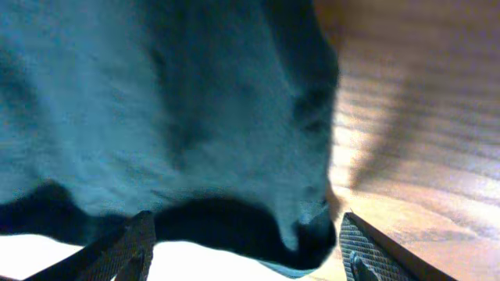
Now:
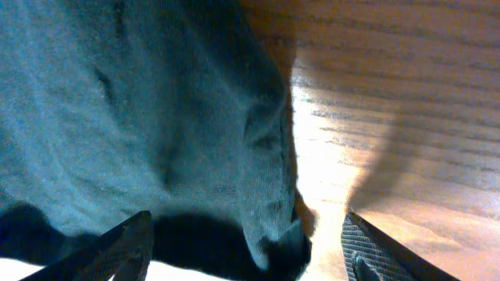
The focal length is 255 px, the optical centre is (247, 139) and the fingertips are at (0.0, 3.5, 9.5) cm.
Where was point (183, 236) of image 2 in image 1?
[212, 217]
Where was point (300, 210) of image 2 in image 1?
[328, 195]
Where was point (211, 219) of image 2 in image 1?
[240, 203]
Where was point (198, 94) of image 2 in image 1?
[245, 78]
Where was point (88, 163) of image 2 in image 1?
[129, 143]
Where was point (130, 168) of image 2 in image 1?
[169, 150]
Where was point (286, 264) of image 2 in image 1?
[314, 247]
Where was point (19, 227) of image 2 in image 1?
[44, 206]
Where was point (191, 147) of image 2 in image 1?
[230, 131]
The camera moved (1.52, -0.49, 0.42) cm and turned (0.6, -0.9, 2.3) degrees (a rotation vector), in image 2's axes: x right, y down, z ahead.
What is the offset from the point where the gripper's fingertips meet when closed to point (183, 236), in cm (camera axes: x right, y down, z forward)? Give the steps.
Match in image 1: (212, 217)
Lens distortion: small
Without the rotation = (212, 217) rotated by (-0.6, 0.9, -2.3) degrees = (219, 221)
Shift in x = 219 - 183 = 36 px
Pixels from centre = 219 - 247 = -28 px
Depth = (focal length * move right - pixels from centre * move ahead) / shift = (255 * 1.52 - (-28) * 0.42) / 36 = (387.6 - (-11.76)) / 36 = 399.36 / 36 = 11.1 cm
Right of the camera = (x - centre x) * depth / focal length = (183 - 247) * 11.1 / 255 = -2.8 cm
Down from the camera = (y - centre y) * depth / focal length = (236 - 139) * 11.1 / 255 = 4.2 cm
From the fingertips = (right, down, depth) - fingertips = (-2.8, 4.2, 11.1) - (0.0, 3.5, 9.5) = (-2.8, 0.7, 1.6) cm
Between the fingers? maybe
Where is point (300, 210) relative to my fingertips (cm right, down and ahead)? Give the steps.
Match in image 1: (328, 195)
Lens distortion: small
Without the rotation = (328, 195) rotated by (-0.6, 0.9, -2.3) degrees = (335, 195)
Shift in x = 335 - 300 = 35 px
Pixels from centre = 335 - 247 = 88 px
Depth = (focal length * move right - pixels from centre * move ahead) / shift = (255 * 1.52 - 88 * 0.42) / 35 = (387.6 - 36.96) / 35 = 350.64 / 35 = 10.0 cm
Right of the camera = (x - centre x) * depth / focal length = (300 - 247) * 10.0 / 255 = 2.1 cm
Down from the camera = (y - centre y) * depth / focal length = (210 - 139) * 10.0 / 255 = 2.8 cm
From the fingertips = (right, down, depth) - fingertips = (2.1, 2.8, 10.0) - (0.0, 3.5, 9.5) = (2.1, -0.7, 0.5) cm
Between the fingers? maybe
